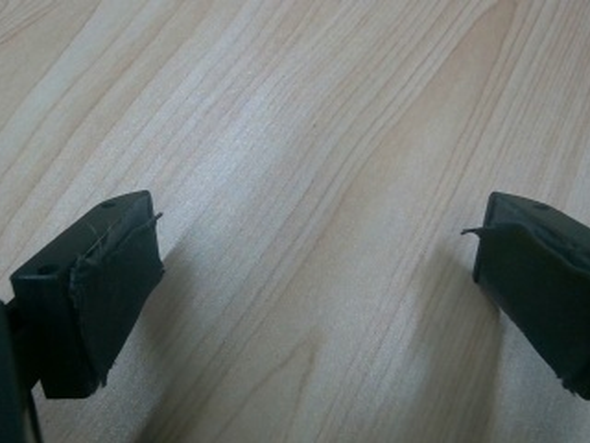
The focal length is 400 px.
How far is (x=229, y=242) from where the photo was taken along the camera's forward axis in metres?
0.10

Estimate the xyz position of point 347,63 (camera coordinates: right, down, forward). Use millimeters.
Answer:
(17, -52, 132)

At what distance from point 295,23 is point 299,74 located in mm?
24

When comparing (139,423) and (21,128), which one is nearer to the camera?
(139,423)

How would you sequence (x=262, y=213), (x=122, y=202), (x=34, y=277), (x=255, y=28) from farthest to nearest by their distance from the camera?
(x=255, y=28)
(x=262, y=213)
(x=122, y=202)
(x=34, y=277)

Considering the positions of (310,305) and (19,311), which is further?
(310,305)

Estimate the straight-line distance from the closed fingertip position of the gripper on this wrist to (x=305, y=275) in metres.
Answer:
0.02

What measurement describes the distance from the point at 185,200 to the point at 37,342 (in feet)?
0.18

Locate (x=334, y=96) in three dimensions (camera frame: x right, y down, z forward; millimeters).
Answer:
(12, -39, 126)

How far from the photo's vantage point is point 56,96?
12.4cm

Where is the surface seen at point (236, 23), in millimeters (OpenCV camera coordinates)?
(-20, -69, 139)

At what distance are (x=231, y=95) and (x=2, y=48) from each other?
81 mm

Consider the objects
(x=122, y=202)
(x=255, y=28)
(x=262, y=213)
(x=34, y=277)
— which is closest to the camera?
(x=34, y=277)

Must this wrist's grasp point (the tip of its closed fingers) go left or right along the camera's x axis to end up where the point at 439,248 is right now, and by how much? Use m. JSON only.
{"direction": "right", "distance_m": 0.030}

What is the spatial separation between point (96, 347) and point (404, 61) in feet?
0.40

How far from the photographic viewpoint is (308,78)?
12.9 cm

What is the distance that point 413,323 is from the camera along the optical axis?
0.319ft

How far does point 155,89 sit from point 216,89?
0.02 metres

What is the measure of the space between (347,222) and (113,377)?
68 mm

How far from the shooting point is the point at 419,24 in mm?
140

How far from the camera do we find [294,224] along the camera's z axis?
0.352 ft

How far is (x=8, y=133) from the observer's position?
0.12 metres

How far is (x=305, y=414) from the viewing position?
8.8cm

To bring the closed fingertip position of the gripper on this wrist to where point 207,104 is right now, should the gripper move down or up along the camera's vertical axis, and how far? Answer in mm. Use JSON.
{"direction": "up", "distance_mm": 38}

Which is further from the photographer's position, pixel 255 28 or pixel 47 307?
pixel 255 28

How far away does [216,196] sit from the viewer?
0.361ft

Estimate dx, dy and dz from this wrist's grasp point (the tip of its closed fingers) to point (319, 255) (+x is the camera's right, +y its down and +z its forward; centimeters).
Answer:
(-0.1, 0.7, -0.8)
